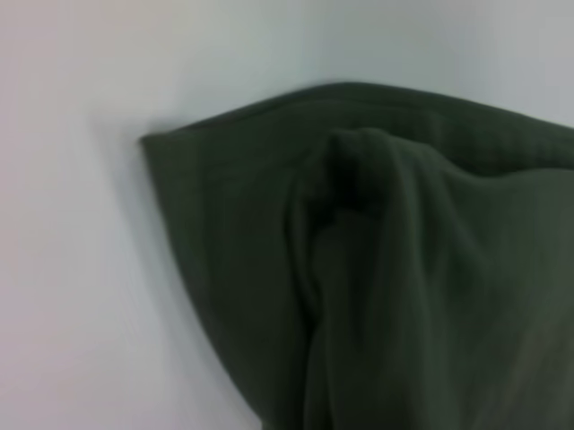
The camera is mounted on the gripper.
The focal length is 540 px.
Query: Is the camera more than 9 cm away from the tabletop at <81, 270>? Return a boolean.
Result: True
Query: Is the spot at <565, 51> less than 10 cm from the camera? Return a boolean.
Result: False
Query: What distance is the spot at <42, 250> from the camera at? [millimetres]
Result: Looks like 165 mm.
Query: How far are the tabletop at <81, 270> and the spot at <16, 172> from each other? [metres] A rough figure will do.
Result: That's roughly 0.03 m.
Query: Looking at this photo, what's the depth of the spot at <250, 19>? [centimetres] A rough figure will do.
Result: Looks like 21 cm.
